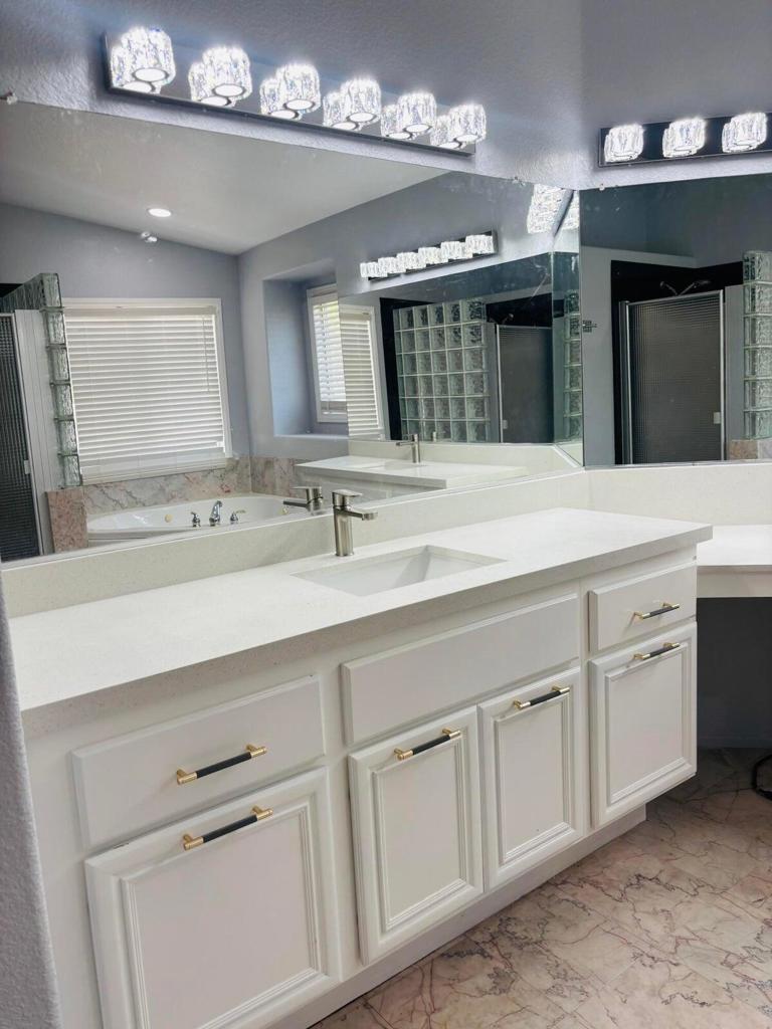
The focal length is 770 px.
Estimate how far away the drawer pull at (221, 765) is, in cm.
128.9
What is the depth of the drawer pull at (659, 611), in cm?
200.1
